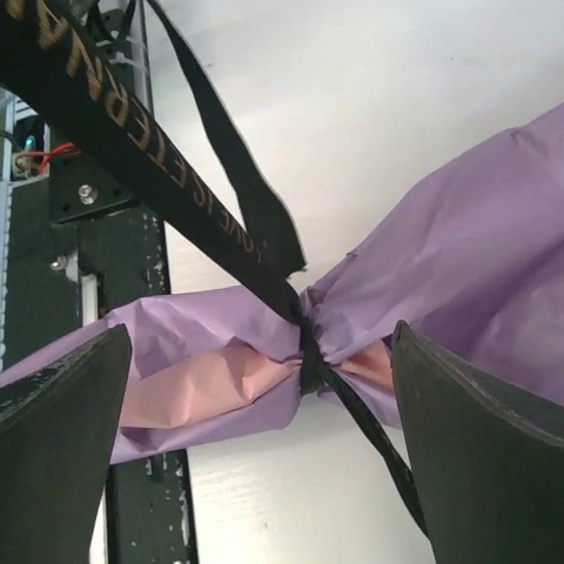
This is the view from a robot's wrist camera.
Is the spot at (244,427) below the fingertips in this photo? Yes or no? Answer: Yes
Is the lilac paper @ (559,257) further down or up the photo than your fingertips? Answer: Up
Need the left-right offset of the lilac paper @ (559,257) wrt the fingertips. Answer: Right by 5.2in
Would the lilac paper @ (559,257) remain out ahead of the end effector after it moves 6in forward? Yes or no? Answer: No
